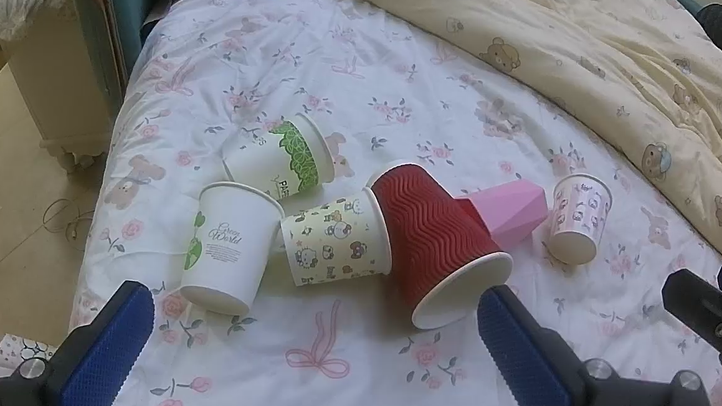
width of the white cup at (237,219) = 2 inches
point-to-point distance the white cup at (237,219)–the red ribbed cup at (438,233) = 6 inches
